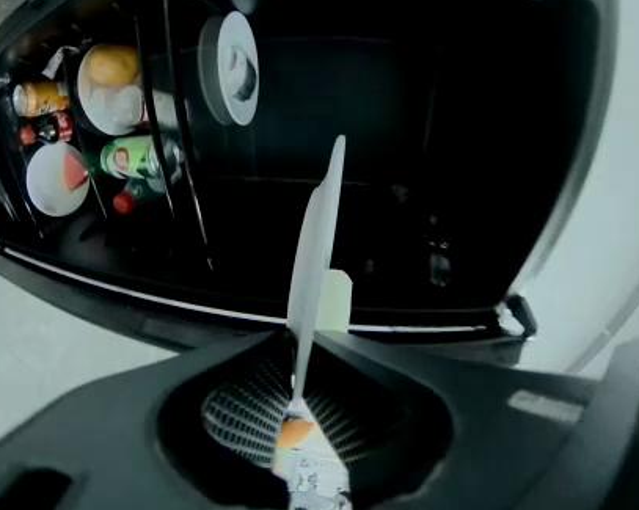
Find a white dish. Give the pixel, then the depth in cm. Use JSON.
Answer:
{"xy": [233, 69], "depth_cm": 22.0}

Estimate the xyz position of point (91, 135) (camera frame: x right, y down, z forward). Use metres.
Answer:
(-0.336, -0.169, 0.227)

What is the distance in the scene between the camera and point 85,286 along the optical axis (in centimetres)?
26.5

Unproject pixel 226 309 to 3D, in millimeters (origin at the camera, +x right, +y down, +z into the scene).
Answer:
(-109, 68, 270)

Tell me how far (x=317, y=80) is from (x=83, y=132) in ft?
1.260

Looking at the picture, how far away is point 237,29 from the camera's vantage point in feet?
0.652

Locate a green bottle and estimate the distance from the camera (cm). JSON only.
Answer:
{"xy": [137, 154], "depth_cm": 24.4}

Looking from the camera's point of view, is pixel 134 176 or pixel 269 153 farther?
pixel 269 153

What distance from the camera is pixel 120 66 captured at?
17.7 cm

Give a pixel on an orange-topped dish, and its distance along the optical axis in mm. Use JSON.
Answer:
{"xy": [112, 88], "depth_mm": 196}

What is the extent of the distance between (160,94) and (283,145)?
0.772ft

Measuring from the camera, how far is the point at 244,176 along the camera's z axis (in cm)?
46.1

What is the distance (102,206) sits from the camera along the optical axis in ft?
0.888

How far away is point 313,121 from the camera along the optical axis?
0.385 m

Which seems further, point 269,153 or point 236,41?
point 269,153

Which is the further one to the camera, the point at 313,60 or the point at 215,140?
the point at 215,140

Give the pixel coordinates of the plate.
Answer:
[314, 236]

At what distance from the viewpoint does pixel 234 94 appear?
0.785ft

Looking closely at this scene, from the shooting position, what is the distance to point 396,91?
34.7cm

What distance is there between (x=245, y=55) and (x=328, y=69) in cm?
16.0

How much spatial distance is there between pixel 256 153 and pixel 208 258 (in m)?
0.243
